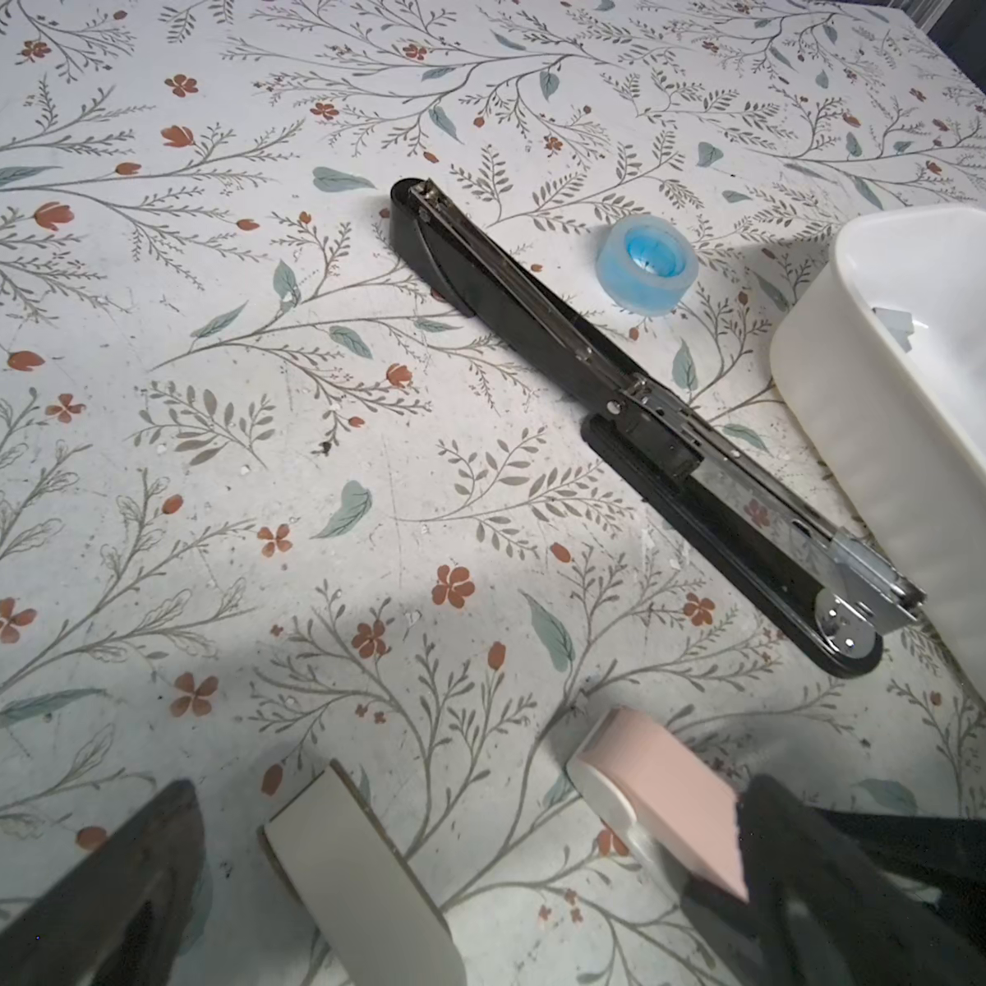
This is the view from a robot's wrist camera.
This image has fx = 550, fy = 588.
<question>Nudging the blue tape roll sideways with fingers on its right side in the camera's view: away from the gripper or toward the gripper? Answer in JSON.</question>
<answer>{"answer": "toward the gripper"}</answer>
<question>Does `assert z(the black stapler) <= z(the white-and-tan block near (354,872))` pass, with z the distance along the camera's optical axis? Answer in JSON.</question>
<answer>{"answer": "no"}</answer>
<question>If a caption for this image read 'the blue tape roll is on the left, the white-and-tan block near (354,872) is on the right', would the caption contain an error? Answer in JSON.</question>
<answer>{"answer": "yes"}</answer>
<question>A list of the two items meant to run from right to left was accidentally written left to right. Which item heads that mistaken list, the black stapler or the white-and-tan block near (354,872)? Answer in JSON.</question>
<answer>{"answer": "the white-and-tan block"}</answer>
<question>If someone denied that the white-and-tan block near (354,872) is nearer the camera than the blue tape roll, would they be wrong or right? Answer in JSON.</question>
<answer>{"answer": "wrong"}</answer>
